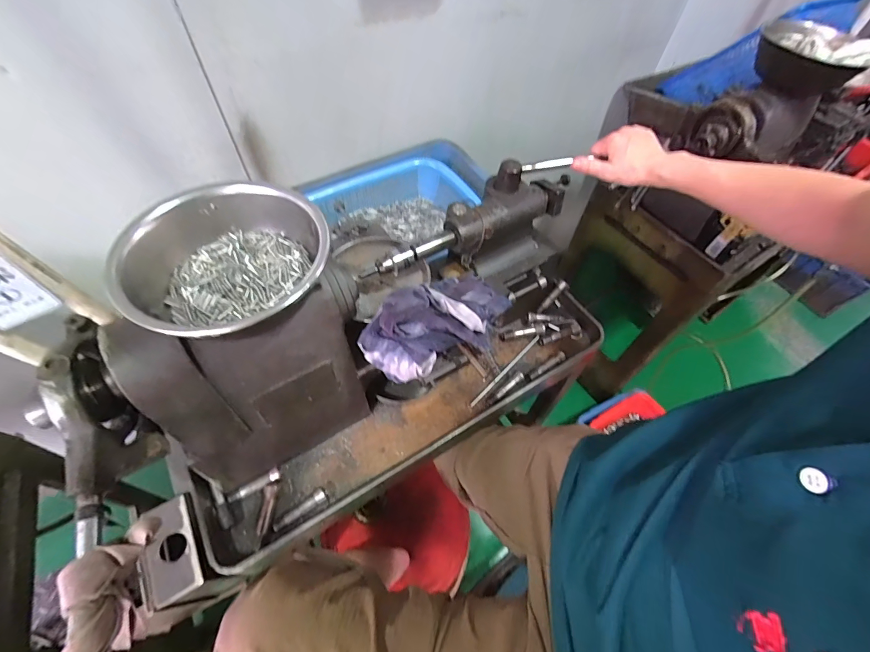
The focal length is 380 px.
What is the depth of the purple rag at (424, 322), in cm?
45.3
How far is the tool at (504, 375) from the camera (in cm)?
66.4
